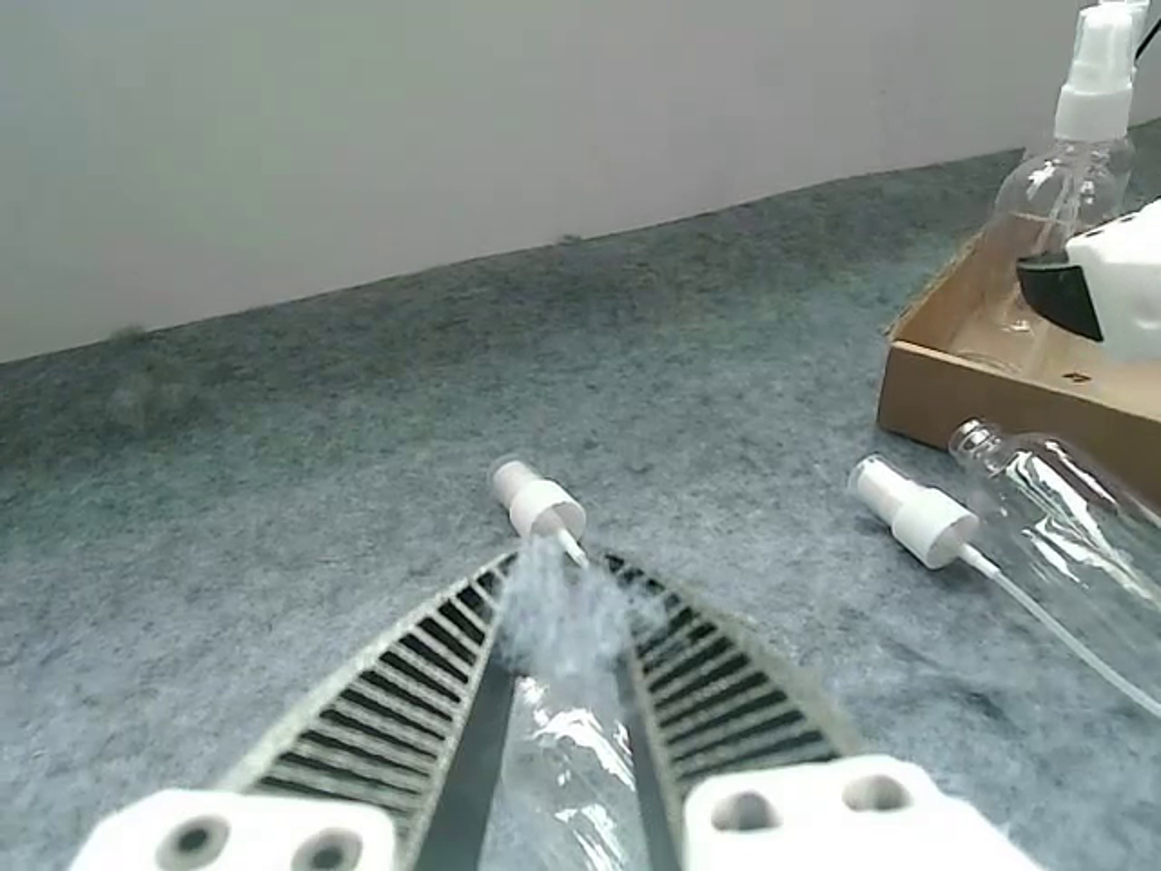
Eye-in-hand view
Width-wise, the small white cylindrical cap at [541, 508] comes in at 21 mm.
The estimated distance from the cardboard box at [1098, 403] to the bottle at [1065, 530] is 44 mm.
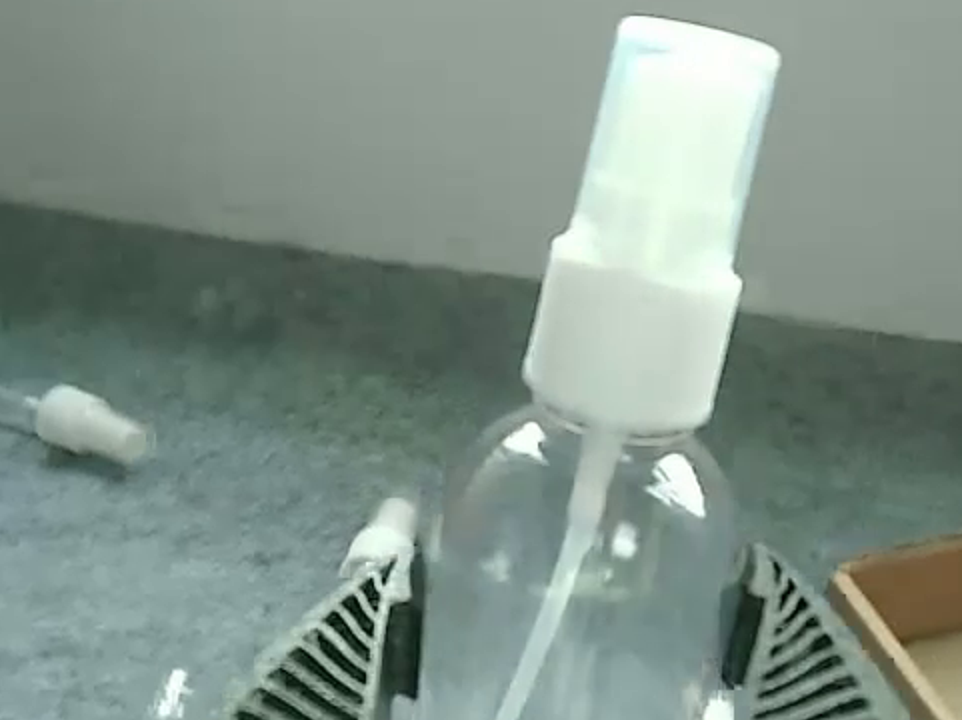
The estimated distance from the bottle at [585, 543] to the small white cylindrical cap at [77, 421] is 311 mm.
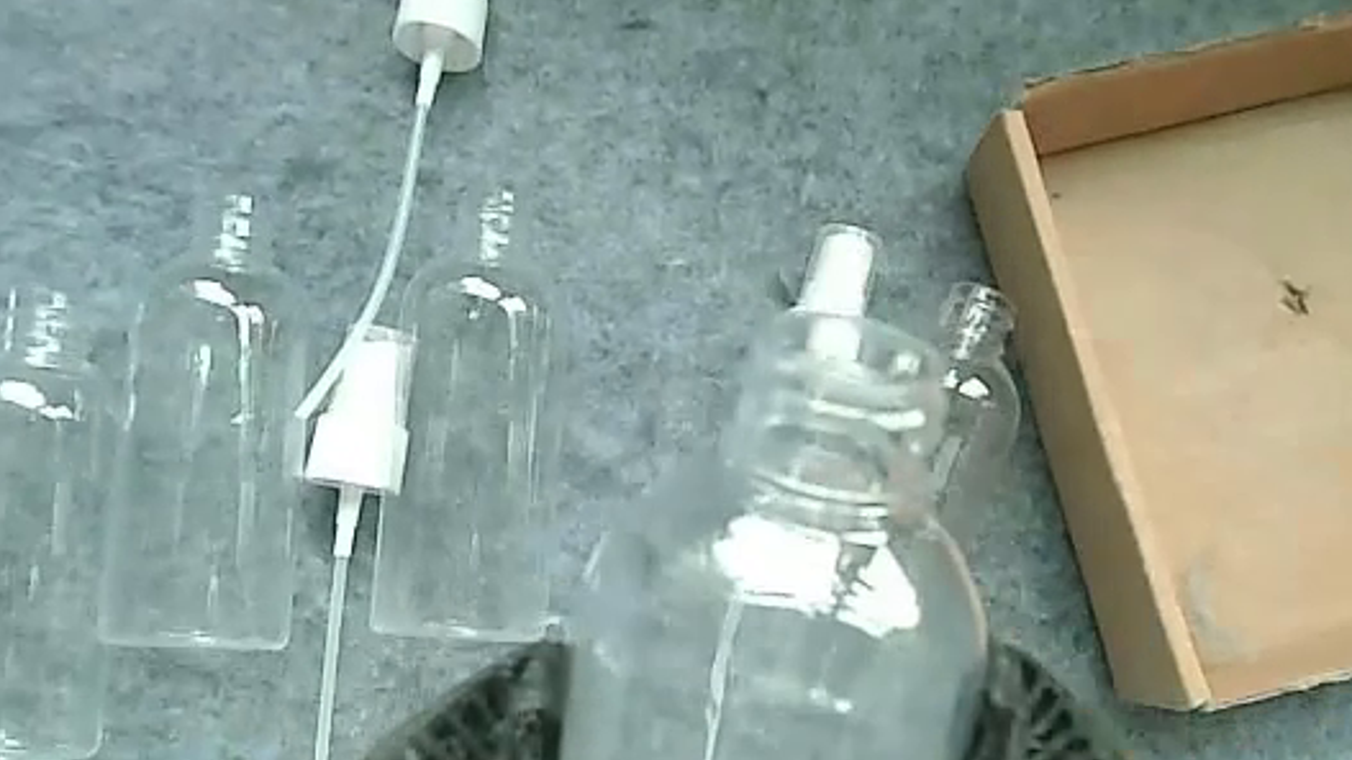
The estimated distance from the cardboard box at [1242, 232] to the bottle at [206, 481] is 289 mm.
